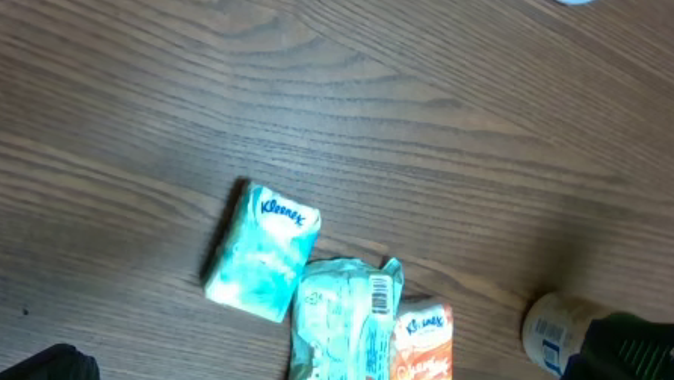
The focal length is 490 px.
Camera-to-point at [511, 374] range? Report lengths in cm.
41.0 cm

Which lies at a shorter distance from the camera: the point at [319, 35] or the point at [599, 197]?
the point at [319, 35]

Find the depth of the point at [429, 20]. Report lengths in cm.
35.3 cm

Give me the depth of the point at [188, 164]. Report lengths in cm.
30.1 cm

